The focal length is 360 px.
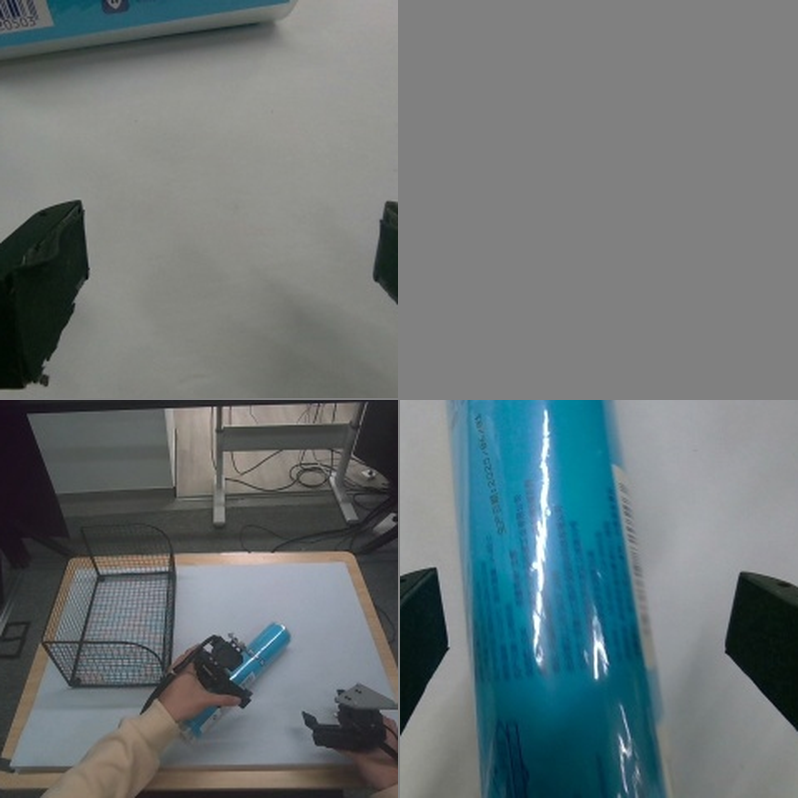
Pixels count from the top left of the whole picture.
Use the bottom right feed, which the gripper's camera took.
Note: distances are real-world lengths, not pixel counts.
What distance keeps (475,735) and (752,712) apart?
0.113 metres

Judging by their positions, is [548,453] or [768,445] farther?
[768,445]

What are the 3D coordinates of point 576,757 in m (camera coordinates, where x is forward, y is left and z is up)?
(0.091, 0.006, -0.040)

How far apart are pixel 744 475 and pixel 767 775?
128 millimetres

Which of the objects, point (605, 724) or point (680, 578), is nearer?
point (605, 724)

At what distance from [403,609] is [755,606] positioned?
8.4 centimetres

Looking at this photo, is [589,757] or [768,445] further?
[768,445]

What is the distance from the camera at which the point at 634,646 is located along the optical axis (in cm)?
10.2

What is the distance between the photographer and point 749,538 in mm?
164

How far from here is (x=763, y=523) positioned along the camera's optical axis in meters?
0.166

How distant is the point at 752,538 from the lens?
0.539 feet

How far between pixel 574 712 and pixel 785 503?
13.7cm

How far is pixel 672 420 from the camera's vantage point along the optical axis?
0.167 metres

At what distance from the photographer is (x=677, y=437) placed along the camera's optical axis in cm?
16.6

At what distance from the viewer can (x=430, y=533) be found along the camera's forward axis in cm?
14.7

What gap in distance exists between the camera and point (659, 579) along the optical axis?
0.512 ft

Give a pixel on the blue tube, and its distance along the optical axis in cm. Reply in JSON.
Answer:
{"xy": [558, 606], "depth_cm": 9.6}

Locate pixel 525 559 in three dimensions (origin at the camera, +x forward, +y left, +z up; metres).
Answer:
(0.097, 0.020, 0.011)
